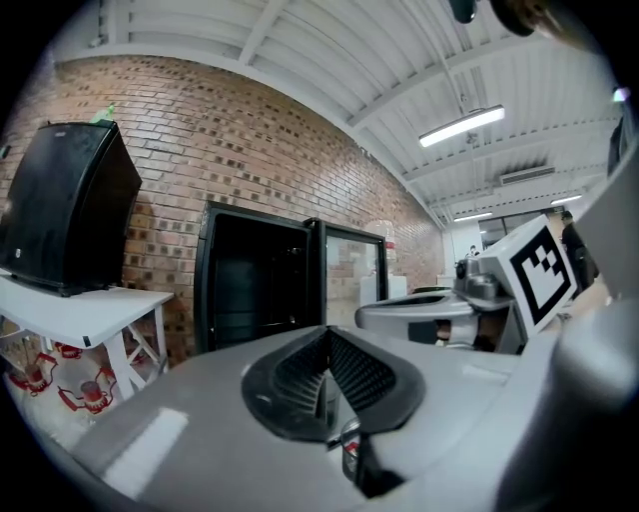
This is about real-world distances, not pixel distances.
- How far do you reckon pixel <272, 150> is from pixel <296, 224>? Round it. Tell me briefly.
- Between pixel <272, 150> and pixel <296, 224>, the distance is 77 centimetres.
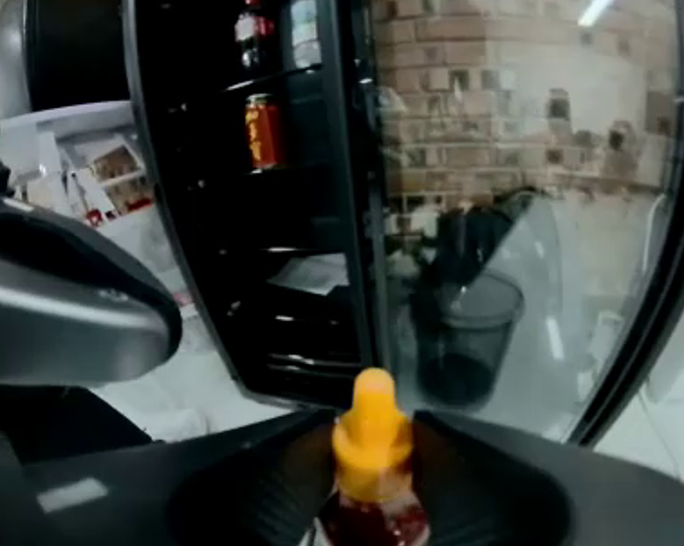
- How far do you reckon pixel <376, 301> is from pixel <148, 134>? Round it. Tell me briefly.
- Between pixel <376, 301> and pixel <148, 134>, the distance is 44 centimetres.
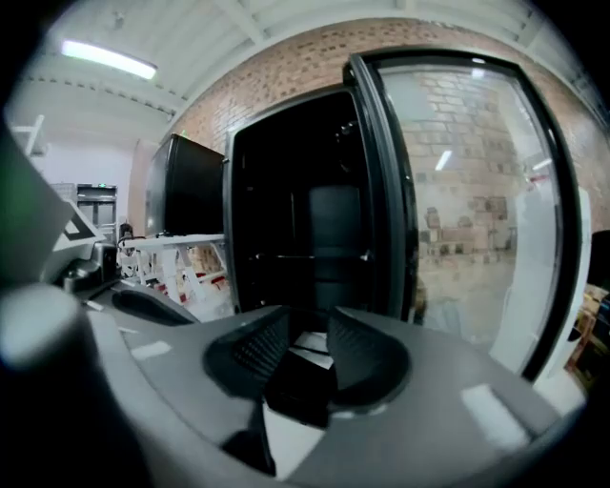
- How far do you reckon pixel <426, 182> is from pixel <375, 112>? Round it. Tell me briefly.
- Between pixel <426, 182> and pixel <375, 112>, the distance is 52 centimetres.
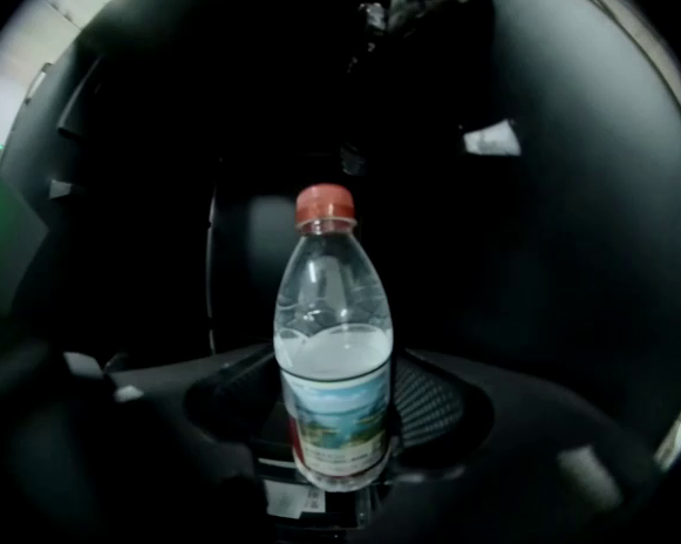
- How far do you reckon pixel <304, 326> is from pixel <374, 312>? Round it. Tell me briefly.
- Between pixel <304, 326> and pixel <374, 312>, the distance is 3 centimetres.
